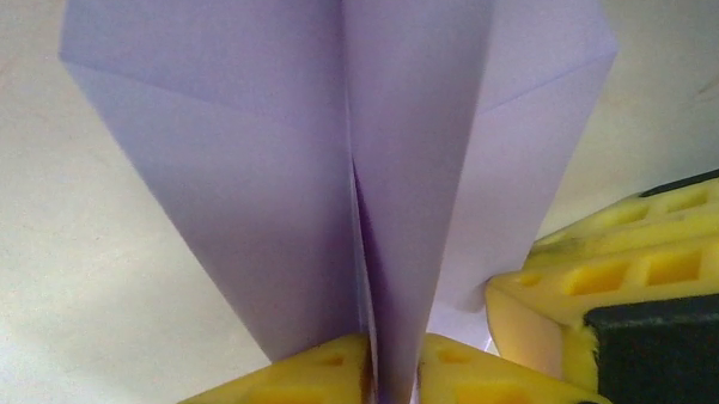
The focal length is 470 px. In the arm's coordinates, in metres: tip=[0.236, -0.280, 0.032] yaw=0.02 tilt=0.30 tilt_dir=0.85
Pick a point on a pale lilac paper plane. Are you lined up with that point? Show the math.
Pale lilac paper plane: pixel (299, 62)
Spot straight below the gripper: (391, 357)
Gap right in the image ~ -0.015 m
Gap up in the image ~ 0.057 m
Image right, in the arm's axes = (cos(yaw), sin(yaw)) = (cos(0.02), sin(0.02)) = (1.000, 0.020)
Image up, in the arm's axes = (-sin(yaw), cos(yaw)) = (-0.020, 1.000)
Move = gap right * image right + gap up * image up = -0.015 * (1.000, 0.020) + 0.057 * (-0.020, 1.000) = (-0.016, 0.057) m
Target = tip + move = (0.236, -0.280) + (-0.016, 0.057) = (0.220, -0.223) m
Length of the move = sqrt((-0.016)**2 + 0.057**2) = 0.059 m
Lined up (within 0.02 m)? 0.059 >= 0.02, so no
